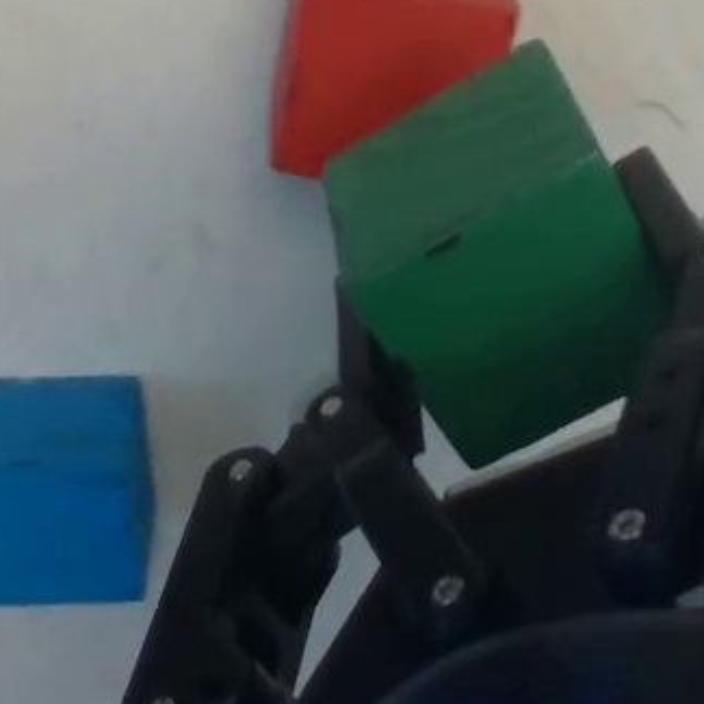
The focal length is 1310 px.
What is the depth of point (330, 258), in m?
0.382
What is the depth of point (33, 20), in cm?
34.1
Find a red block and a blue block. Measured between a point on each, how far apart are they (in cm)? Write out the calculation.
Red block: at (397, 16), depth ≈ 29.4 cm
Blue block: at (50, 477), depth ≈ 36.2 cm
Difference in the image plane ≈ 13.9 cm
Depth difference = 36.2 − 29.4 = 6.8 cm
Total distance = √(difference in the image plane² + depth difference²) = √(13.9² + 6.8²) = 15.5 cm
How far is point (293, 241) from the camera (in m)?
0.378
